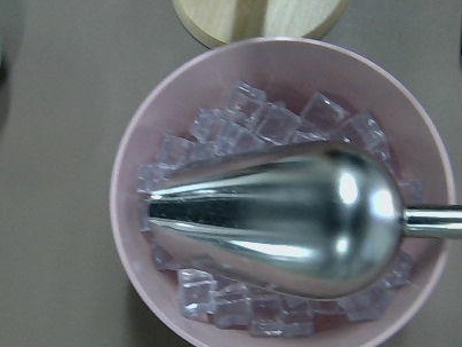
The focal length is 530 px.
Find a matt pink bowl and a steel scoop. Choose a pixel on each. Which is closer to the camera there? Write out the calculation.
Matt pink bowl: at (289, 68), depth ≈ 34.8 cm
Steel scoop: at (310, 220), depth ≈ 29.3 cm
Comparison: 29.3 < 34.8
Closer: steel scoop
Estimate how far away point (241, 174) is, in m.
0.315
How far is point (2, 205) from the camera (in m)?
0.435
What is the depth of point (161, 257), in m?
0.349
